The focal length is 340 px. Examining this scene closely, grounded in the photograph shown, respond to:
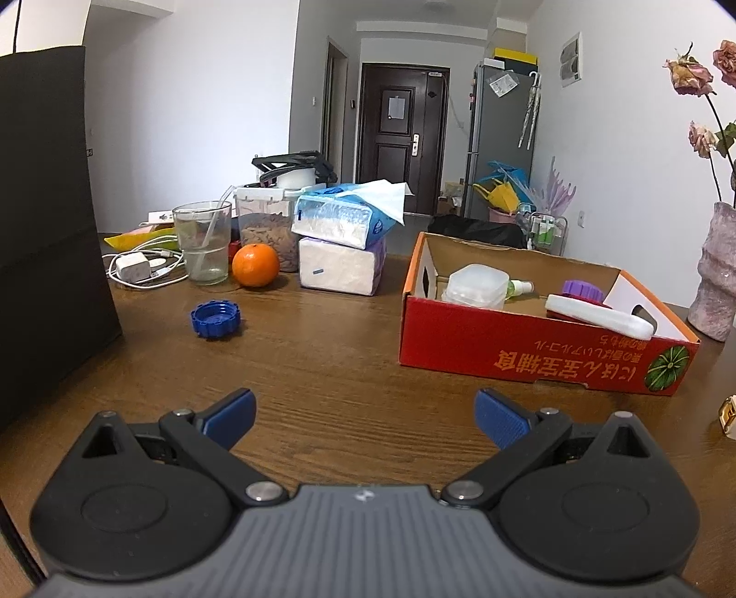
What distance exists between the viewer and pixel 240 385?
0.892 feet

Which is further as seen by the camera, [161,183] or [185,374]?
[161,183]

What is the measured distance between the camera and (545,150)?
2231mm

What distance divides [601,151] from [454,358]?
174.2 cm

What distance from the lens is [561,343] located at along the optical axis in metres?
0.27

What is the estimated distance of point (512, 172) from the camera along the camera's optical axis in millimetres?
2265

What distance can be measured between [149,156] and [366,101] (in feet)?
9.50

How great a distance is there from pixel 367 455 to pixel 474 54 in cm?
494.4

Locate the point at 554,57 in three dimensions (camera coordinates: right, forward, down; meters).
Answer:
(1.430, 1.804, -1.894)

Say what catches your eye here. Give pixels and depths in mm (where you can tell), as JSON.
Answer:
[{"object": "blue cap", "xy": [215, 318], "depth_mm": 352}, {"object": "dark panel", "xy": [45, 229]}, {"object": "red cardboard box", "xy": [538, 352], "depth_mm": 274}, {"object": "white brush", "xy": [598, 315], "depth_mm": 261}, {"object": "glass", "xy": [202, 246]}, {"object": "purple cap", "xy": [581, 288], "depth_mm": 336}]

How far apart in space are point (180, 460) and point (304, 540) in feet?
0.16

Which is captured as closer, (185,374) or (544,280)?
(185,374)

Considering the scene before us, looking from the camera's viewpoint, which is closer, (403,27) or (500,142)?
(500,142)

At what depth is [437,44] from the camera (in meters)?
3.50

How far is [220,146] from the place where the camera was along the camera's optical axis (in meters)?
2.50

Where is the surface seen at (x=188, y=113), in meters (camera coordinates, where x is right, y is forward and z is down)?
(-1.575, 2.400, -1.714)

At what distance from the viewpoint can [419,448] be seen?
0.23 m

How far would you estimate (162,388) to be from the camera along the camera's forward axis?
0.25 m
